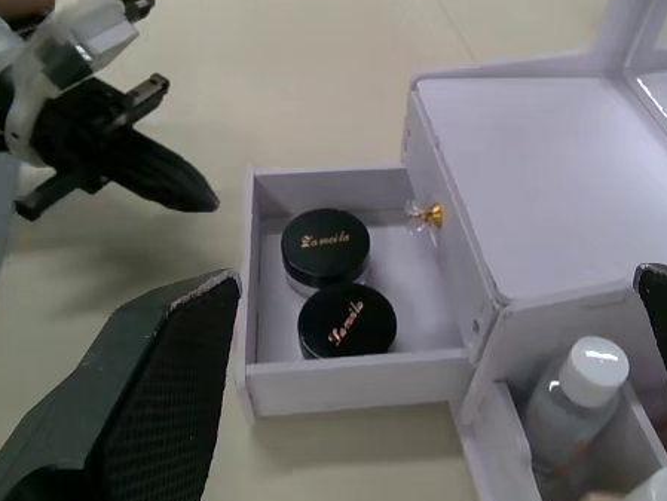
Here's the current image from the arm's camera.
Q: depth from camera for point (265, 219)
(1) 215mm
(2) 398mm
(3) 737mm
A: 2
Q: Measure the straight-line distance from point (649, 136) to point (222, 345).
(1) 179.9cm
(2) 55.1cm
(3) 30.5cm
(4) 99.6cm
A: 3
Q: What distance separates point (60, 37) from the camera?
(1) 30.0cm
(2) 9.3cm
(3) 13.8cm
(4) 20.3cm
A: 1
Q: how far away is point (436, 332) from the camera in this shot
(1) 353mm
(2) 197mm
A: 1
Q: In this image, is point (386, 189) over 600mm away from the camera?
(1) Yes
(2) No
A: 2
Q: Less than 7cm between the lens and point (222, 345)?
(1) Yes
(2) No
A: 2
